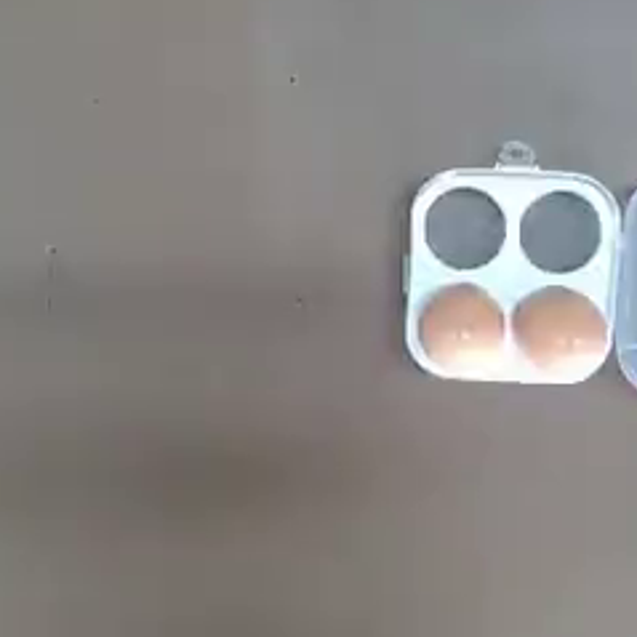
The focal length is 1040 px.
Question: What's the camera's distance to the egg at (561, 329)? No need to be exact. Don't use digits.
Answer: twenty inches

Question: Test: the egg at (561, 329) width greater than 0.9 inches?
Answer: yes

